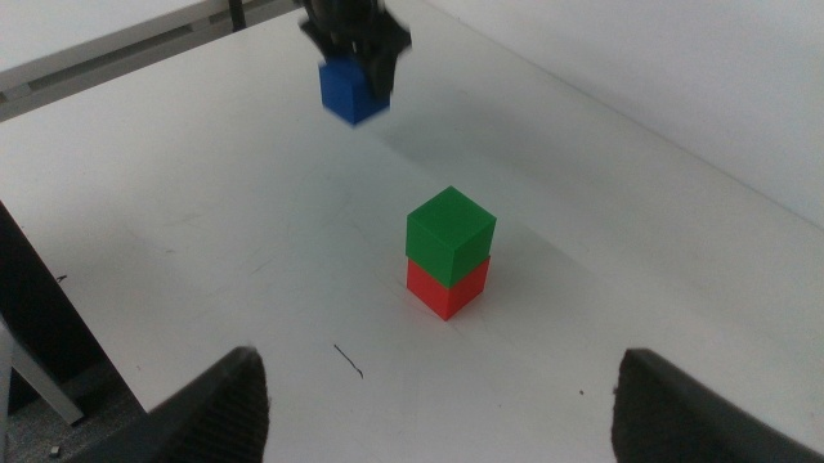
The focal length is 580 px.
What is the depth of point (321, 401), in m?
0.46
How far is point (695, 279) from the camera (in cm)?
56.9
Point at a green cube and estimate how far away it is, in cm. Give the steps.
Position in the image: (451, 225)
Opposite edges: (423, 267), (473, 204)
Span in the image = sqrt((473 - 423)^2 + (267 - 204)^2) = 80 px
Physical span ≈ 6.8 cm
Distance = focal length * physical span / span in the image = 580 * 6.8 / 80 = 49.3 cm
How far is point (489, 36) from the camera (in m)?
0.84
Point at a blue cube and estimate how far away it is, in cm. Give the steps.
Position in the image: (350, 102)
Opposite edges: (324, 65), (369, 116)
Span in the image = sqrt((369 - 324)^2 + (116 - 65)^2) = 68 px
Physical span ≈ 6.6 cm
Distance = focal length * physical span / span in the image = 580 * 6.6 / 68 = 56.3 cm
